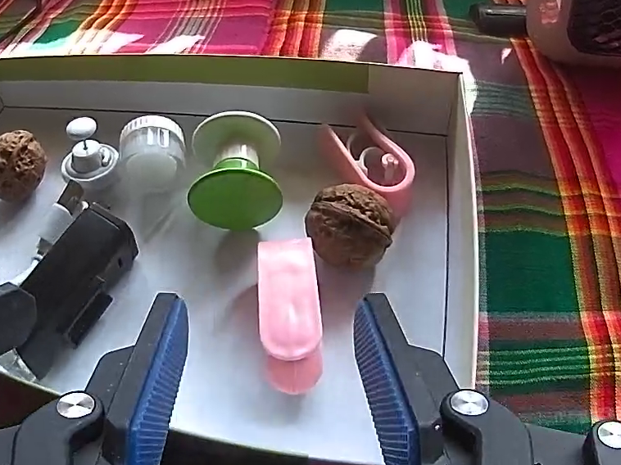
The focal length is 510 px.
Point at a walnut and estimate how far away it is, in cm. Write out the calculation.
Position in the image: (349, 221)
Edges: (310, 206), (387, 247)
Span in the image = √((387 − 310)² + (247 − 206)²) = 87 px
True span ≈ 2.9 cm
Distance = focal length × true span ÷ span in the image = 510 × 2.9 ÷ 87 = 17.0 cm
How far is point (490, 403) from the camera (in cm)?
7.6
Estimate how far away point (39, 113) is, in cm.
25.2
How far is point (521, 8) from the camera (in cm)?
26.6
